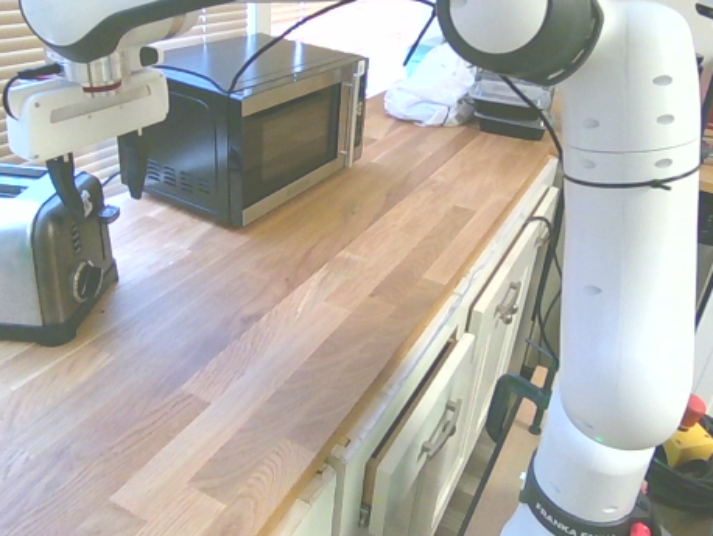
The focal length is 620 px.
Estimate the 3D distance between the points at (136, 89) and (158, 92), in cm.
3.3
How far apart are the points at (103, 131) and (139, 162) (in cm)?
8.2
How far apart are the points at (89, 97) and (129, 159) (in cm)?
11.4
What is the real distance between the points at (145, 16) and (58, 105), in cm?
21.7
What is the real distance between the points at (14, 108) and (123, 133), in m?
0.153
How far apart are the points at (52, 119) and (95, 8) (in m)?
0.194
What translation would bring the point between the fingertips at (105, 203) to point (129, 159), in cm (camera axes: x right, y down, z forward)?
2.9, -5.7, 0.8
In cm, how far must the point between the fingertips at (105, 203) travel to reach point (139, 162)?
6.7
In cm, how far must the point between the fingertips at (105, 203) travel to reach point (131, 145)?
8.2
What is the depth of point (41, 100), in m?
0.653
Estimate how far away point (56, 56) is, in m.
0.667
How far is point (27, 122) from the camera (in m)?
0.648
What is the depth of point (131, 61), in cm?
71.8
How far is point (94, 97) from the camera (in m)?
0.715
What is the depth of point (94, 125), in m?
0.722
